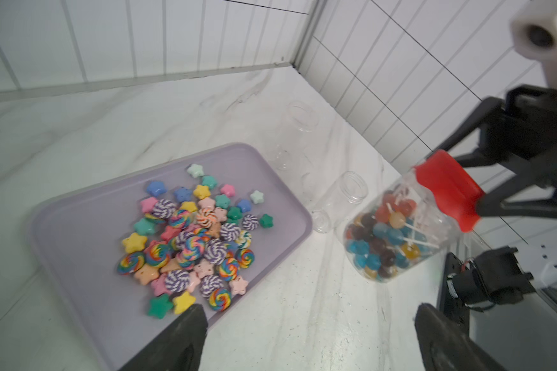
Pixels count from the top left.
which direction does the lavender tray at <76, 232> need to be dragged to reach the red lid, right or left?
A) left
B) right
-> B
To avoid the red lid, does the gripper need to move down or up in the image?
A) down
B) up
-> A
